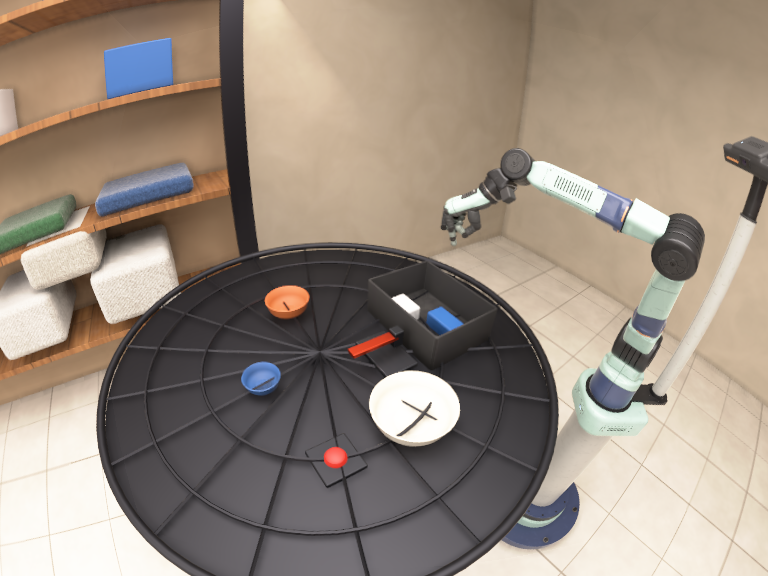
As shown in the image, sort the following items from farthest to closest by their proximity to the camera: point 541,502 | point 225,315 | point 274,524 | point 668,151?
1. point 668,151
2. point 541,502
3. point 225,315
4. point 274,524

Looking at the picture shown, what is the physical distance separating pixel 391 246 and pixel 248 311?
1.88 metres

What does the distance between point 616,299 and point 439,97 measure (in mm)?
2286

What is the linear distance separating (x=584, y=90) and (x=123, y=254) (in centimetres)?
344.3

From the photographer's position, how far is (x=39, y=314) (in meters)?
1.08

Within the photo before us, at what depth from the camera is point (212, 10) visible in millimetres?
1253

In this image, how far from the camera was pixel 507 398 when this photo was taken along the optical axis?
853mm

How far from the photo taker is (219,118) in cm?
159.4

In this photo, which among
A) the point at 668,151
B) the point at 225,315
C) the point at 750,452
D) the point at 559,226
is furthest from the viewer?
the point at 559,226

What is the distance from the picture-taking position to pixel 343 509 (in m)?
0.60

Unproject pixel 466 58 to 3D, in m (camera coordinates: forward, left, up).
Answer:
(2.326, -0.641, 1.784)

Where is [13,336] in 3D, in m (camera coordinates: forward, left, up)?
(1.014, 1.743, -0.228)

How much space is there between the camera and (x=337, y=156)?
219.6 cm

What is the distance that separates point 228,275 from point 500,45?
9.185 ft

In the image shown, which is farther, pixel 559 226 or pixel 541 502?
pixel 559 226

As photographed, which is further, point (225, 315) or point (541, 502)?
point (541, 502)

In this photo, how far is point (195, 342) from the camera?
964 mm

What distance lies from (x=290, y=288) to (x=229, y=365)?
13.43 inches

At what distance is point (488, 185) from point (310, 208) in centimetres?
172.2

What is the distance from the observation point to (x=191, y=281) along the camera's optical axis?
1.20m

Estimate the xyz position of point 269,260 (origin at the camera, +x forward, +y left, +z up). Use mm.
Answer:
(1388, 463, 111)

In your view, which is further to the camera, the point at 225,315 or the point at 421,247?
the point at 421,247

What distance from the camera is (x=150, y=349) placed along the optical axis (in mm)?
918
